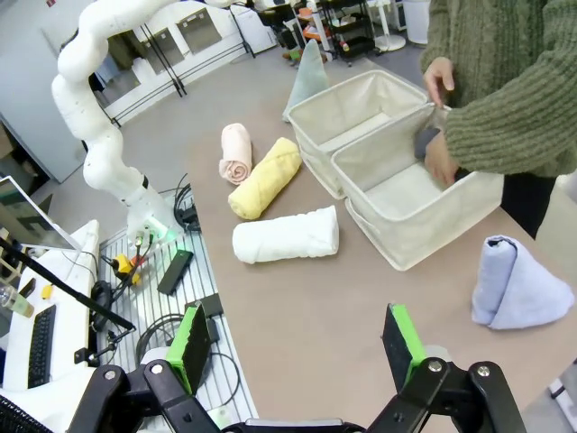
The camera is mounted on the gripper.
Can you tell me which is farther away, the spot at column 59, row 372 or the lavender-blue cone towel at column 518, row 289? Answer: the spot at column 59, row 372
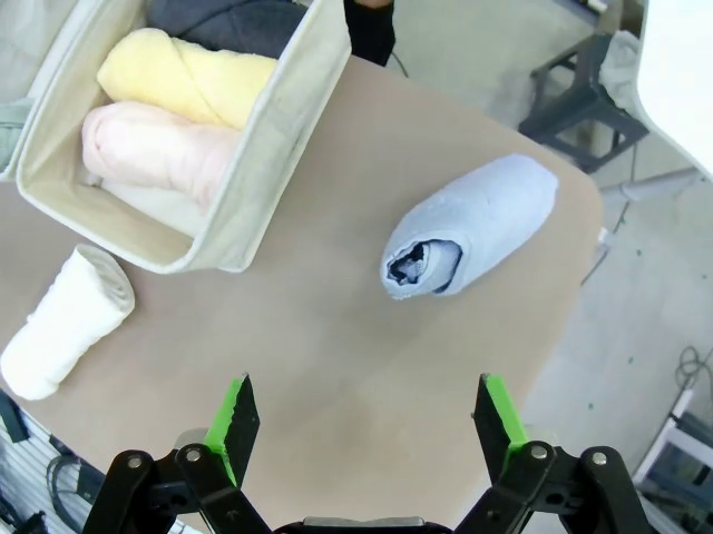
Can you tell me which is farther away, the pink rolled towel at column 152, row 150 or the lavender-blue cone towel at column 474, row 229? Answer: the pink rolled towel
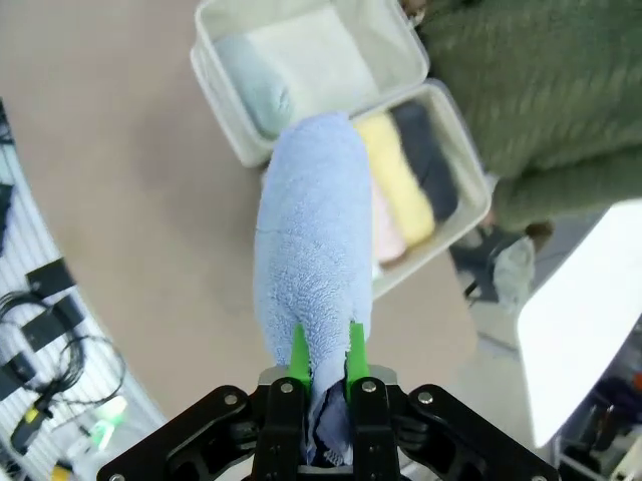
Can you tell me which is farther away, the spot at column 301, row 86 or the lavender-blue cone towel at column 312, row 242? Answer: the spot at column 301, row 86
